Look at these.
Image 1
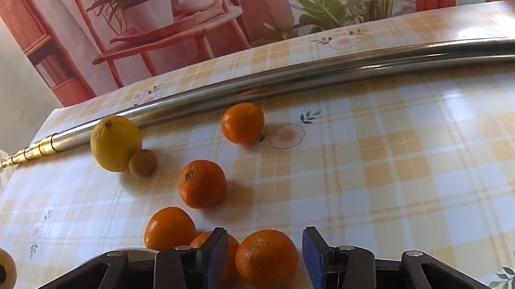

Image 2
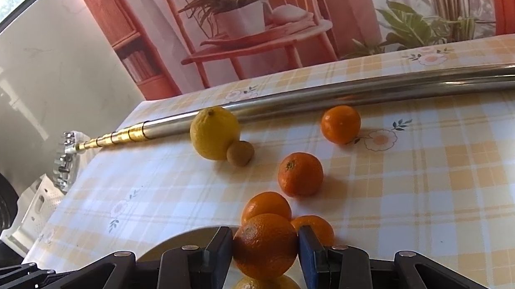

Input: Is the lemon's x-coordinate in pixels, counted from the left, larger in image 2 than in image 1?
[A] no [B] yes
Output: B
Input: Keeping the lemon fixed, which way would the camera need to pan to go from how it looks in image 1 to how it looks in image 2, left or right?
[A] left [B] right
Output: A
